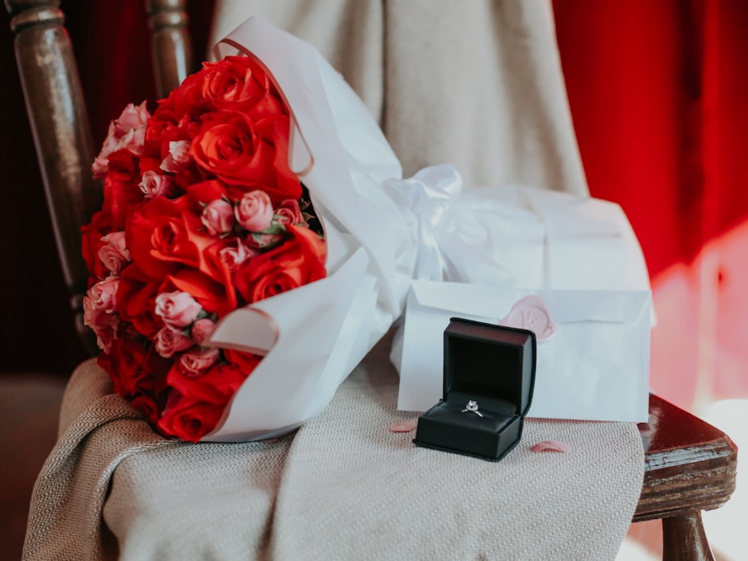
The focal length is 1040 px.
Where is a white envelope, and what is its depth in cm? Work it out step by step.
Location: (564, 362)
Edge pixels: (400, 334), (647, 359)
Span in the image = √((647 − 400)² + (359 − 334)²) = 248 px
Actual span ≈ 16.8 cm
Depth = focal length × actual span ÷ span in the image = 1040 × 16.8 ÷ 248 = 70.5 cm
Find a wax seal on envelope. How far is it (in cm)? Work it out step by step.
Location: (531, 317)
Edge pixels: (511, 308), (554, 329)
Span in the image = √((554 − 511)² + (329 − 308)²) = 48 px
Actual span ≈ 3.3 cm
Depth = focal length × actual span ÷ span in the image = 1040 × 3.3 ÷ 48 = 71.5 cm
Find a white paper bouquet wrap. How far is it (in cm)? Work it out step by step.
Location: (397, 253)
Edge pixels: (229, 314), (639, 253)
Span in the image = √((639 − 229)² + (314 − 253)²) = 415 px
Actual span ≈ 28.2 cm
Depth = focal length × actual span ÷ span in the image = 1040 × 28.2 ÷ 415 = 70.7 cm
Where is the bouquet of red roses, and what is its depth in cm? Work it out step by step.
Location: (193, 240)
Edge pixels: (156, 426), (234, 55)
Span in the image = √((234 − 156)² + (426 − 55)²) = 379 px
Actual span ≈ 23.4 cm
Depth = focal length × actual span ÷ span in the image = 1040 × 23.4 ÷ 379 = 64.2 cm
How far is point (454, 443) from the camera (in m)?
0.646
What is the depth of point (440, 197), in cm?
77.4
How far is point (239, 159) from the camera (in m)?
0.640
